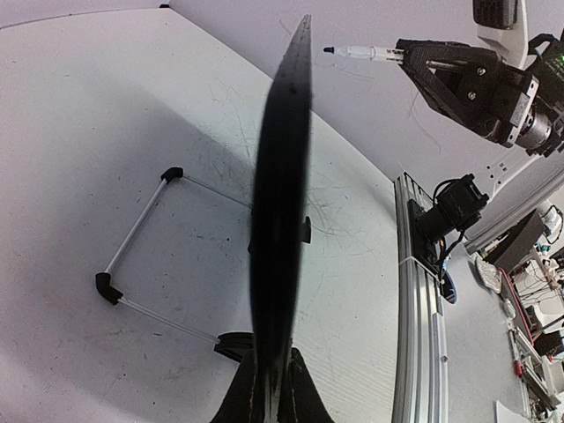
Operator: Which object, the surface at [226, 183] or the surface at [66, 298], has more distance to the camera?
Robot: The surface at [226, 183].
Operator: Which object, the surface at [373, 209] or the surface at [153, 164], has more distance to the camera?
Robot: The surface at [373, 209].
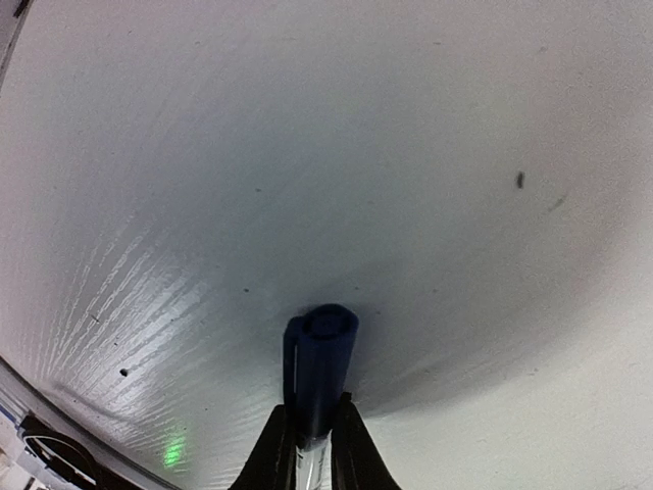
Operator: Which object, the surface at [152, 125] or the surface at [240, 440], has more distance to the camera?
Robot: The surface at [240, 440].
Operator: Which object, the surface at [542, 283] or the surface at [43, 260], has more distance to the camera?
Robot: The surface at [43, 260].
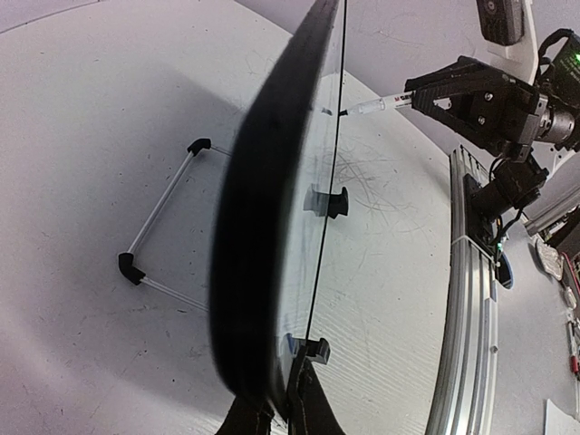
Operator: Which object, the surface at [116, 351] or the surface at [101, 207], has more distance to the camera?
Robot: The surface at [101, 207].
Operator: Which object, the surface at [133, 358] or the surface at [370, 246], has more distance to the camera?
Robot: The surface at [370, 246].
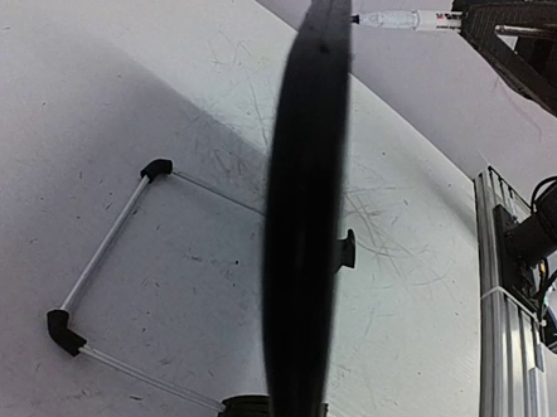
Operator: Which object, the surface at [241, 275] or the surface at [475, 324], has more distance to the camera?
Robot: The surface at [475, 324].
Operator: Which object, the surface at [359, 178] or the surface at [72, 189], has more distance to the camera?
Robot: The surface at [359, 178].
